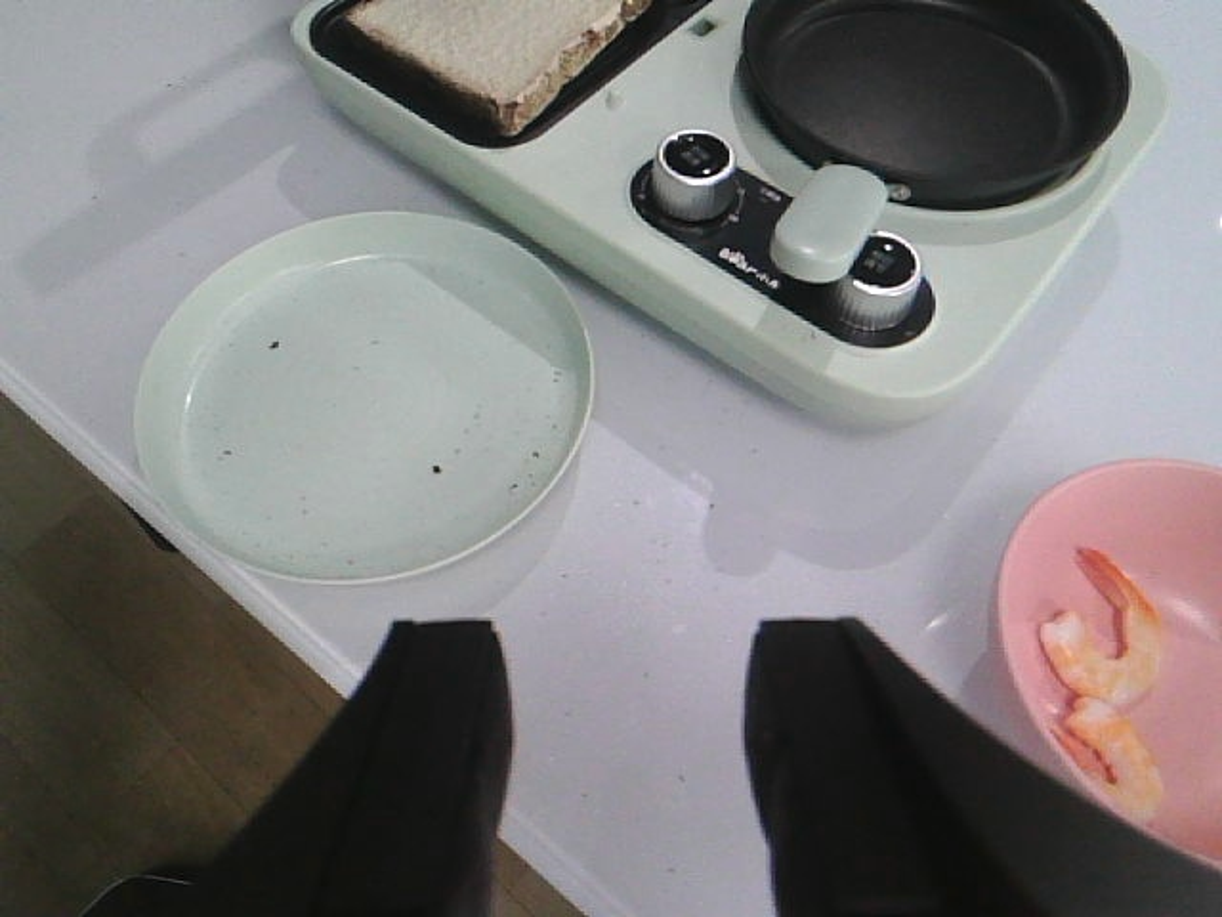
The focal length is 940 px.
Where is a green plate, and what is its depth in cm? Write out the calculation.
Pixel: (363, 390)
Opposite edges: (136, 397), (590, 397)
Size in the image = 590 - 136 = 454 px
Real size ≈ 18.3 cm
Distance from the camera = focal length * real size / size in the image = 940 * 18.3 / 454 = 37.9 cm
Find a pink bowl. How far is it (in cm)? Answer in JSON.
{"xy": [1144, 516], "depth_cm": 33.8}
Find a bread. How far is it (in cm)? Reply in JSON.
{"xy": [501, 37], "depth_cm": 41.6}
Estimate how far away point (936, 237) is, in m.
0.383
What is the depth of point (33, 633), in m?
1.127
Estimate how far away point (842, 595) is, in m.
0.366
